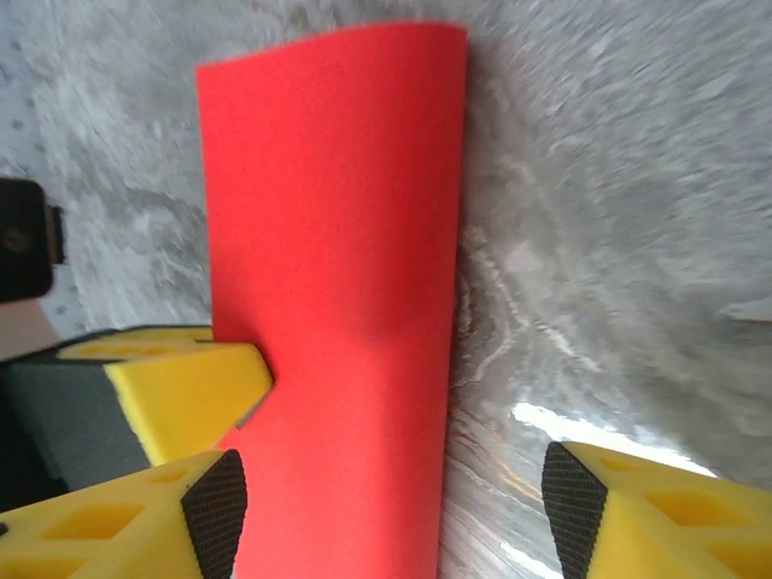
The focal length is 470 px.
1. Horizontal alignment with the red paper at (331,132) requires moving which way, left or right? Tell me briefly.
That's left.
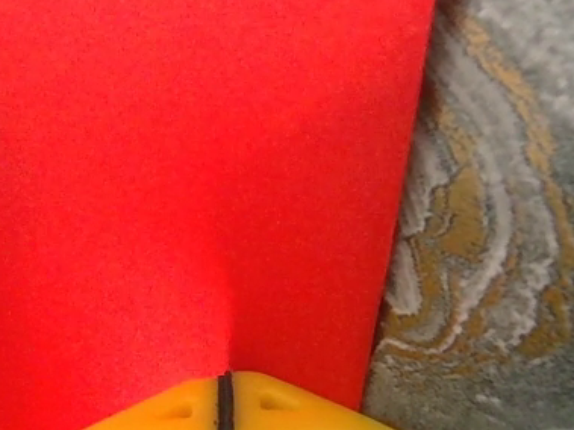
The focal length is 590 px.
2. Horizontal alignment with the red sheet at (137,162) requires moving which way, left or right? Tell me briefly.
That's left.
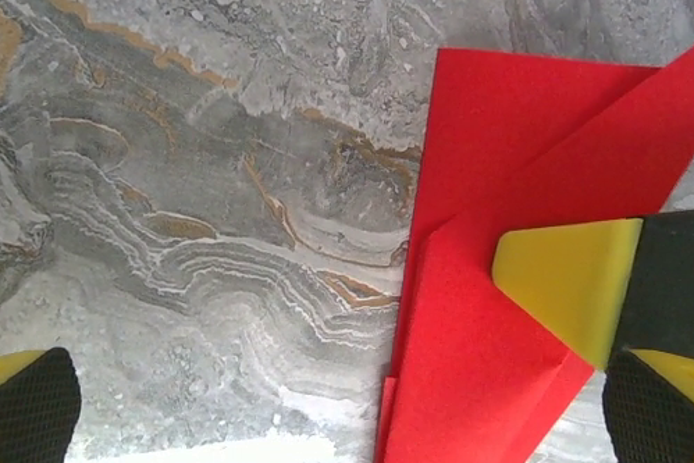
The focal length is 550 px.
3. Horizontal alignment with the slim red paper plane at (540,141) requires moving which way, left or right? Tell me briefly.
That's right.
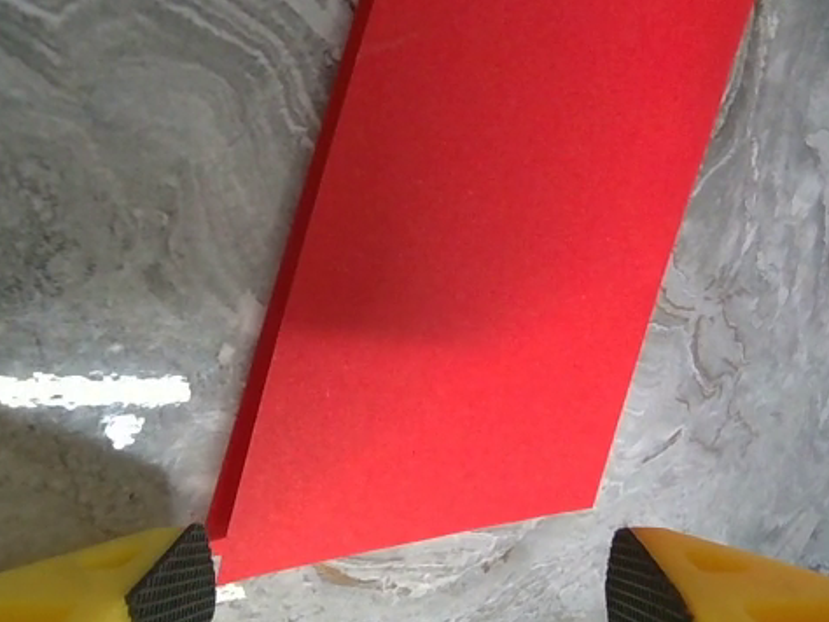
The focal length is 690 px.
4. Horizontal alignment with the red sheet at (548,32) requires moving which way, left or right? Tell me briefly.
That's right.
